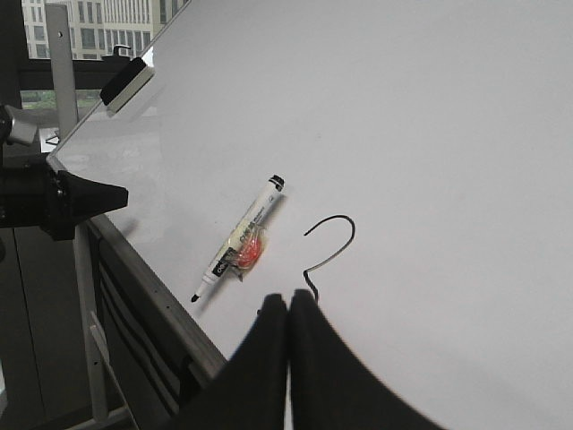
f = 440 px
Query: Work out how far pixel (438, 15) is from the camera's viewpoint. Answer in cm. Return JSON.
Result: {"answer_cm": 44.8}
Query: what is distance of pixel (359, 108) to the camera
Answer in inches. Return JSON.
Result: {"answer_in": 17.2}
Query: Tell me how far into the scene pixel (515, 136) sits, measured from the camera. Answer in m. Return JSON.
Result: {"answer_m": 0.321}
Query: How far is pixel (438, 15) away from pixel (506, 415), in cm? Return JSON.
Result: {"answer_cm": 37.4}
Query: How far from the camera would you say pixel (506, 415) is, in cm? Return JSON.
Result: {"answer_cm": 23.1}
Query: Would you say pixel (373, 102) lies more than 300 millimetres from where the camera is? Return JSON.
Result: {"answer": true}
